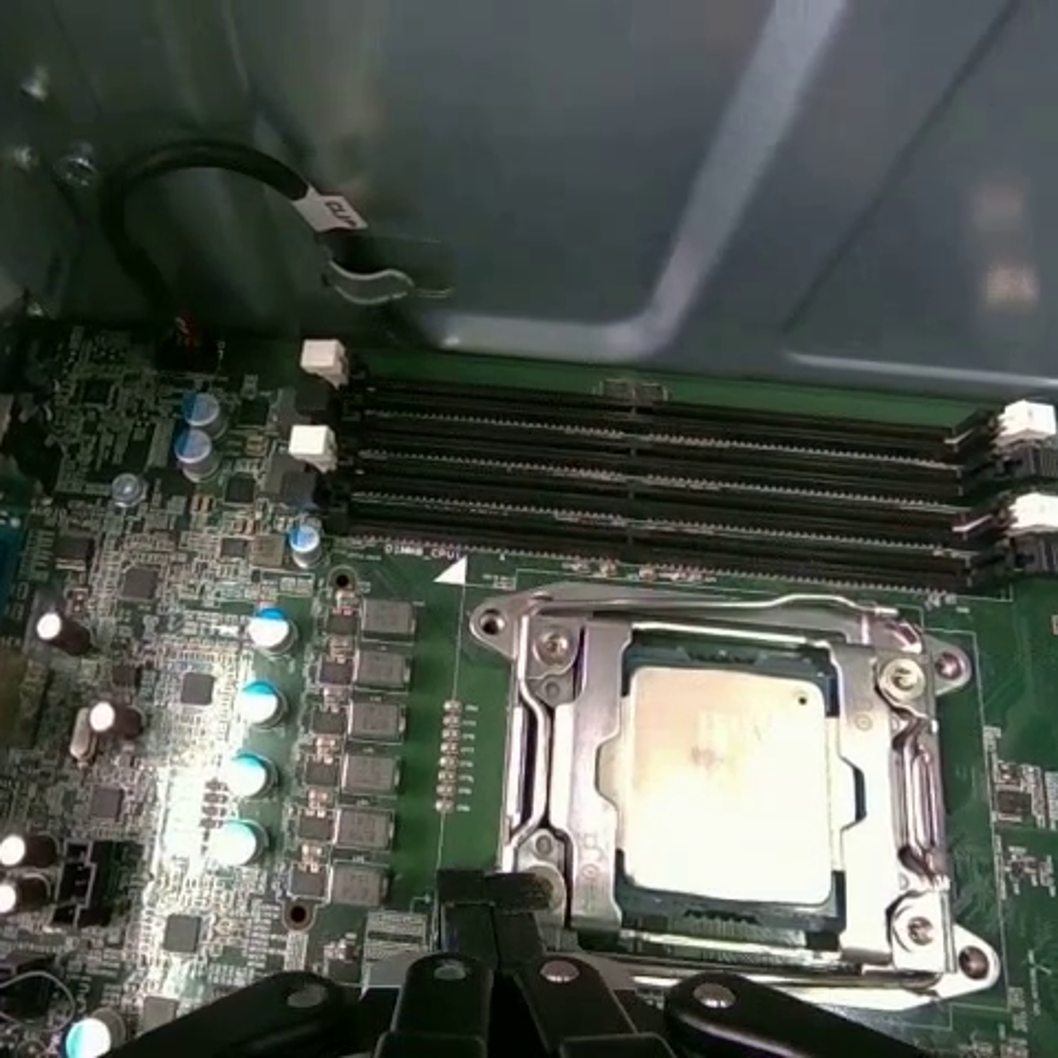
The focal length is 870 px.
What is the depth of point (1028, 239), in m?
0.151
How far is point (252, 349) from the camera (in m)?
0.204
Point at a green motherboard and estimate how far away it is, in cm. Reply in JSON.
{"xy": [166, 574], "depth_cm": 18.6}
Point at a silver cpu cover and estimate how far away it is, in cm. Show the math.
Location: (759, 787)
Opposite edges: (509, 786), (942, 806)
Size in the image = sqrt((942 - 509)^2 + (806 - 786)^2) = 433 px
Real size ≈ 8.3 cm
Distance = focal length * real size / size in the image = 870 * 8.3 / 433 = 16.7 cm
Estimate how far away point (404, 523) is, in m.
0.187
